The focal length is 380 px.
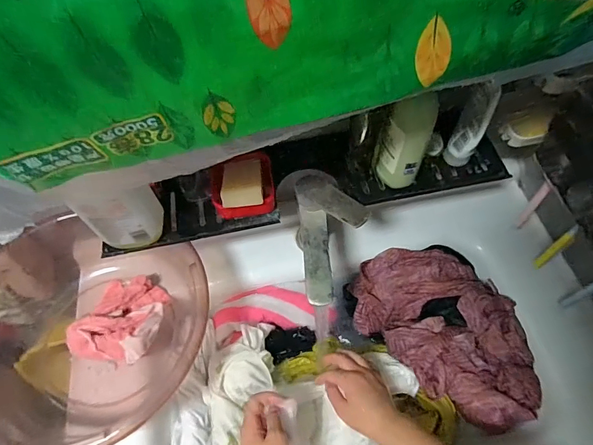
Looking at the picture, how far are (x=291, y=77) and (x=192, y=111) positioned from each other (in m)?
0.072

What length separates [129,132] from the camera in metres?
0.266

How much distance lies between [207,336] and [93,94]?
0.495 m

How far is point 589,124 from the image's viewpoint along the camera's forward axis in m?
0.408

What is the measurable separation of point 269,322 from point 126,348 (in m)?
0.224

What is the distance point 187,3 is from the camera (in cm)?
20.1

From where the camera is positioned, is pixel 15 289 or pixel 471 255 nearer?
pixel 15 289

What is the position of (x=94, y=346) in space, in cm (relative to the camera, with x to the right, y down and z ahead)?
(-28.5, 17.5, 54.2)

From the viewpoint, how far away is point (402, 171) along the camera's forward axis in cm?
52.4

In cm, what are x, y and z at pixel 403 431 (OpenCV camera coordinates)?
(12.8, 25.0, 45.9)

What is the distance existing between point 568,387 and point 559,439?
0.078m

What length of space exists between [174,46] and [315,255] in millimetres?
356

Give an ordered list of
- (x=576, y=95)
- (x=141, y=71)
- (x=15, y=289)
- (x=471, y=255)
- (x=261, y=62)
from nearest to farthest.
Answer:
(x=141, y=71)
(x=261, y=62)
(x=576, y=95)
(x=15, y=289)
(x=471, y=255)

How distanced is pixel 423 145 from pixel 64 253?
60.5 cm

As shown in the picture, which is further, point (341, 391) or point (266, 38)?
point (341, 391)

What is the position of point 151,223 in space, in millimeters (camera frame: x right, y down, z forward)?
(-190, 2, 504)

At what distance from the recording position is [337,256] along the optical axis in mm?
685

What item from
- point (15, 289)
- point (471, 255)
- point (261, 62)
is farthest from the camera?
point (471, 255)

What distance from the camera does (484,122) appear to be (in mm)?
491

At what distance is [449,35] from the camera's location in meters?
0.270

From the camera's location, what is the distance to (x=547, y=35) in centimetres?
27.3

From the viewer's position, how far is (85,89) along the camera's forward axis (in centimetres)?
22.2
